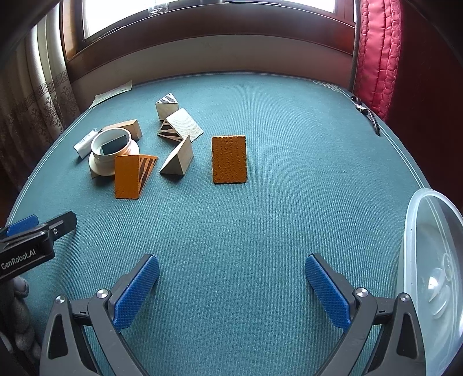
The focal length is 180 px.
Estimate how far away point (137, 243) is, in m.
0.121
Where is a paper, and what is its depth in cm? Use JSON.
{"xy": [100, 98], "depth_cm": 36.9}
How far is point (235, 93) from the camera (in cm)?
28.3
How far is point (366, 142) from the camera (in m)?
0.200
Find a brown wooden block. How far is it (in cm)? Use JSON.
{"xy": [229, 149], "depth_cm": 14.8}
